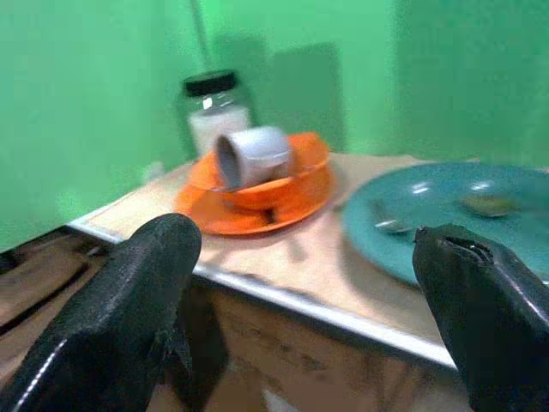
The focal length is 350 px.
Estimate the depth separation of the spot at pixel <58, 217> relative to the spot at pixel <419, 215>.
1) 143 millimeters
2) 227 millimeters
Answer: 1)
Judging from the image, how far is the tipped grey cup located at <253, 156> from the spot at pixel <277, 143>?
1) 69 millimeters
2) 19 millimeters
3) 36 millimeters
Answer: 3)
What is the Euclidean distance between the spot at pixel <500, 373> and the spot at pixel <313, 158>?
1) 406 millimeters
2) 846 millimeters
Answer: 1)
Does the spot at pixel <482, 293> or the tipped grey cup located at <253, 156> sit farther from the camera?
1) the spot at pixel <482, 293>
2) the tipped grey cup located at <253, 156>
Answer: 2)
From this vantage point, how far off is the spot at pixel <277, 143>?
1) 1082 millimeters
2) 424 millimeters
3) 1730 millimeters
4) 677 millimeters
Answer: 2)
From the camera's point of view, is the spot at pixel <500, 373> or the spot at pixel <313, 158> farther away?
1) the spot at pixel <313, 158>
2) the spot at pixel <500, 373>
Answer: 1)
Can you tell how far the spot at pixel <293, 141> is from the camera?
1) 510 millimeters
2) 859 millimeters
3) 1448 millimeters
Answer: 1)
